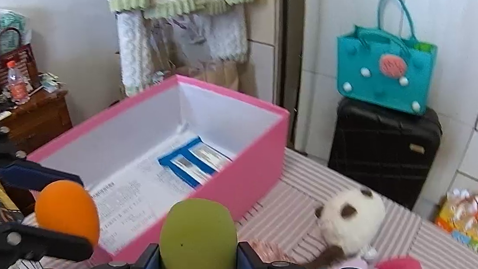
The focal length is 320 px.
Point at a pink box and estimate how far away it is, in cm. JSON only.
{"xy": [118, 145], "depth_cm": 44.7}
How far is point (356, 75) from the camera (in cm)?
81.3
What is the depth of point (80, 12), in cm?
131.1
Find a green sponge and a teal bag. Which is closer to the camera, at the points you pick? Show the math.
Green sponge: pixel (199, 233), depth ≈ 13.9 cm
Teal bag: pixel (384, 69), depth ≈ 73.3 cm
Comparison: 13.9 < 73.3
Answer: green sponge
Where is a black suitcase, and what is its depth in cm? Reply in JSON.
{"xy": [384, 149], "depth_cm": 83.0}
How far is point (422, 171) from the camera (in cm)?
78.8
